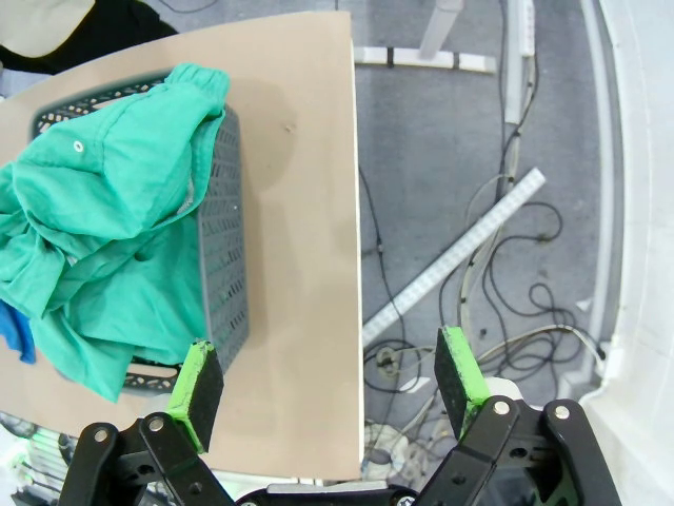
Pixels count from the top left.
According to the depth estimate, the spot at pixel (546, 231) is 126 centimeters from the camera.
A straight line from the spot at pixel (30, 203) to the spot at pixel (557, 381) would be 167 centimeters long.
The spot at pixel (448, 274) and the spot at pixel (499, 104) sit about 64 centimeters from each other.
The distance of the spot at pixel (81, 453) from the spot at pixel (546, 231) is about 145 centimeters.
